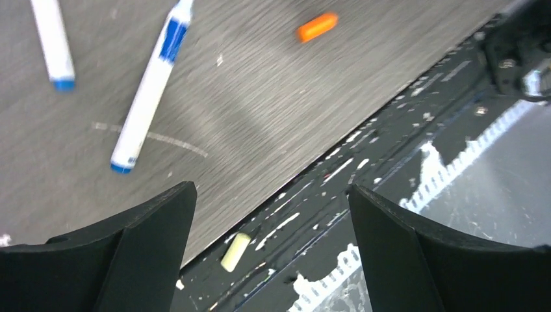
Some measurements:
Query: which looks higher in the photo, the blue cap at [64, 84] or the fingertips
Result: the blue cap at [64, 84]
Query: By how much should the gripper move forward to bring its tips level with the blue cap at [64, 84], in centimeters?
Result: approximately 6.2 centimeters
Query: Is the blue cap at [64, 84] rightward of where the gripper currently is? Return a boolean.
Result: false
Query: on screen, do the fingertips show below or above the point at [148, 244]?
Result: above
